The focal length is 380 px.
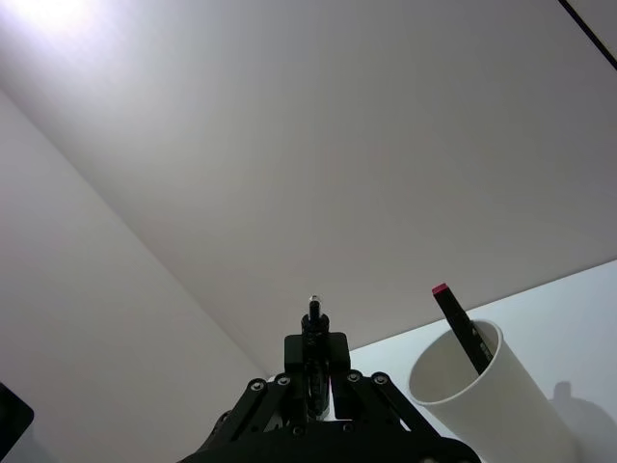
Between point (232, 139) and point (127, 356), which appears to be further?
point (127, 356)

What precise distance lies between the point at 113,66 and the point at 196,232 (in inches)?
13.79

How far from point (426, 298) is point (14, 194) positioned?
33.62 inches

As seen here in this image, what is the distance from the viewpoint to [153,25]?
1.889 ft

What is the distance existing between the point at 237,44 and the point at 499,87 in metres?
0.342

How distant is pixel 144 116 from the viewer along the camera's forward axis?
0.698 metres

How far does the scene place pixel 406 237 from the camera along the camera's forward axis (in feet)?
1.839

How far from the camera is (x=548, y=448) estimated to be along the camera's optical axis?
270mm

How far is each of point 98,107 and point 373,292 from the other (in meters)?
0.644

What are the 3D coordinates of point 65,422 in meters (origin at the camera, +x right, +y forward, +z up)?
(-0.445, 0.693, -0.352)

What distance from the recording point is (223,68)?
55.7cm

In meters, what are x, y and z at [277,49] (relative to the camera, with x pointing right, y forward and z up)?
(-0.039, 0.498, 0.240)

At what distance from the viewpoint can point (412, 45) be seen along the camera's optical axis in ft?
1.368

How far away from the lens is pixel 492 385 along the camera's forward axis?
0.259 m

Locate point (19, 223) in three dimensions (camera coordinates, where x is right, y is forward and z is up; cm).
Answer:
(-59.6, 78.1, 1.8)

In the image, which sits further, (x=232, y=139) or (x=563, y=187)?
(x=232, y=139)

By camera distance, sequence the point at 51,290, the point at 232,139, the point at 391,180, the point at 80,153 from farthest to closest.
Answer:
1. the point at 80,153
2. the point at 51,290
3. the point at 232,139
4. the point at 391,180

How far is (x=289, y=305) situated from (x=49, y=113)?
69.7 cm

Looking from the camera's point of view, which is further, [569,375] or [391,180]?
[391,180]

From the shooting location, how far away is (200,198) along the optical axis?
0.748m

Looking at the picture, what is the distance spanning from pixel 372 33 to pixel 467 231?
0.276m

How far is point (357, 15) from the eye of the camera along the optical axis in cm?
42.8

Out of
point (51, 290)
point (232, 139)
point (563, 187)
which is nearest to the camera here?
point (563, 187)
